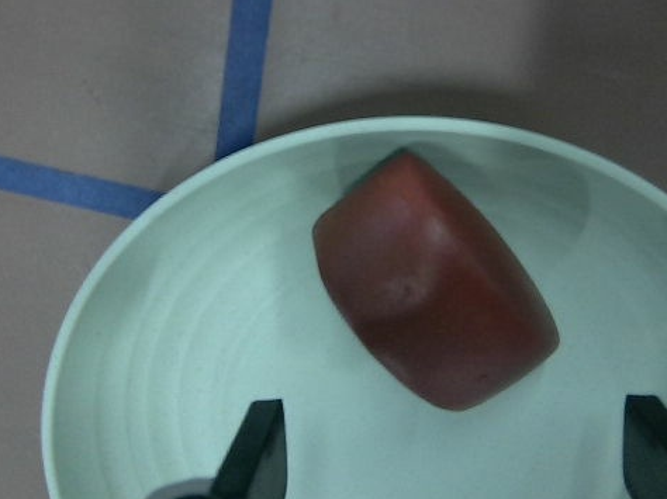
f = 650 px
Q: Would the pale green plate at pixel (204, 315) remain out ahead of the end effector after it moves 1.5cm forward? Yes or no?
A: Yes
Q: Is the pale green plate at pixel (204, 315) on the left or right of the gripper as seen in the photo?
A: Left for the pale green plate at pixel (204, 315).
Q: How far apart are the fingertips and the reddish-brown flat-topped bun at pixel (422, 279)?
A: Close to 4.4cm.
